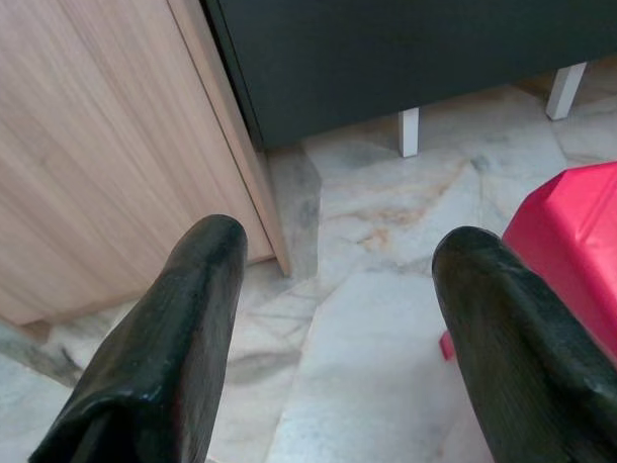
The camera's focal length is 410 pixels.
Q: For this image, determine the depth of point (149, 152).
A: Somewhere near 59.5 cm.
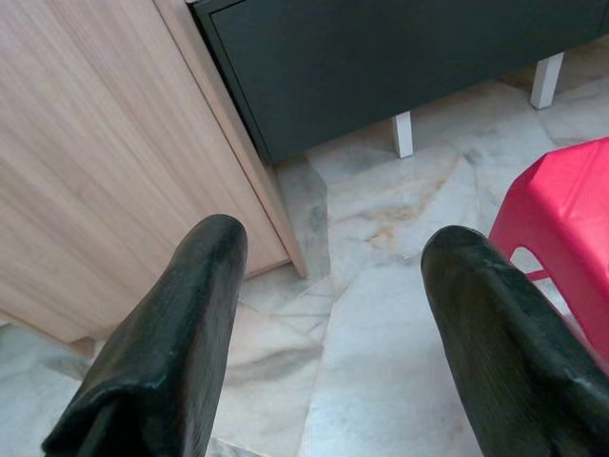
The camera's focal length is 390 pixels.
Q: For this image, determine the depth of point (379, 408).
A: Somewhere near 70.1 cm.
